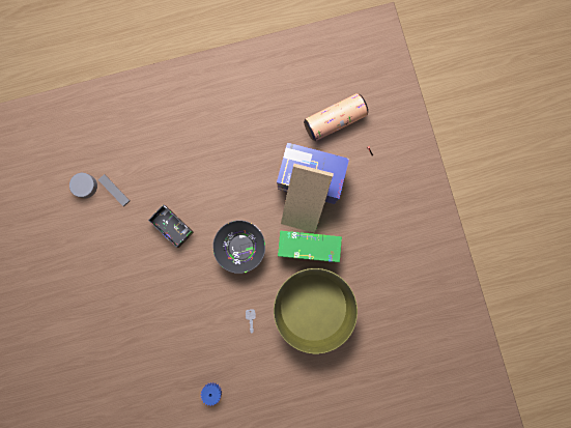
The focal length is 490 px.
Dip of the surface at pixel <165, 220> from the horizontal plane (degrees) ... 0
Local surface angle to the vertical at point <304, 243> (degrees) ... 90
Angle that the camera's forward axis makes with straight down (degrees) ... 6
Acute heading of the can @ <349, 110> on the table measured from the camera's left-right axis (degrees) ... 27
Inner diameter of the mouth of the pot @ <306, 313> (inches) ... 6.4
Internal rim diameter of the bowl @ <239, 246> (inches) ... 4.2
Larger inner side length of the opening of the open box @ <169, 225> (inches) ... 3.2
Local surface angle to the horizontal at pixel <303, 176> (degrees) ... 56
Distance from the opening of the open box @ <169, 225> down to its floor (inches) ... 1.1
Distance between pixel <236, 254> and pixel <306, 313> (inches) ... 7.7
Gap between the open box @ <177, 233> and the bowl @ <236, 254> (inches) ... 2.2
